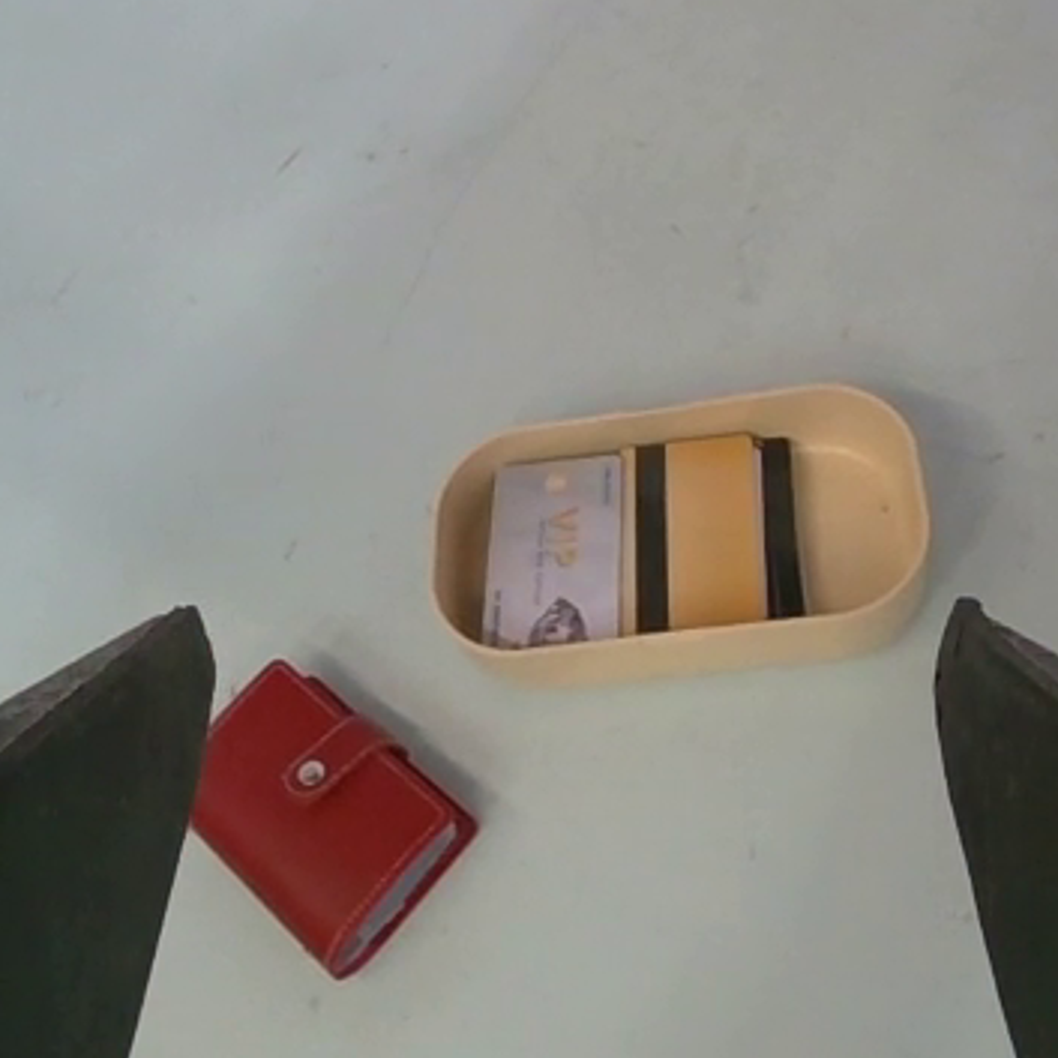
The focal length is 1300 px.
> Which object is smaller, the beige tray at (858, 478) or the whitish credit card, in terms of real physical size?
The whitish credit card
> Someone wants to drag the red card holder at (331, 822) to the beige tray at (858, 478). Do they drag it right or left in the picture?
Right
> Horizontally in the image, is the whitish credit card on the left or the right of the red card holder at (331, 822)?
Right
> As the frame is displayed, does the beige tray at (858, 478) sit down or up from the red card holder at (331, 822)?
Up
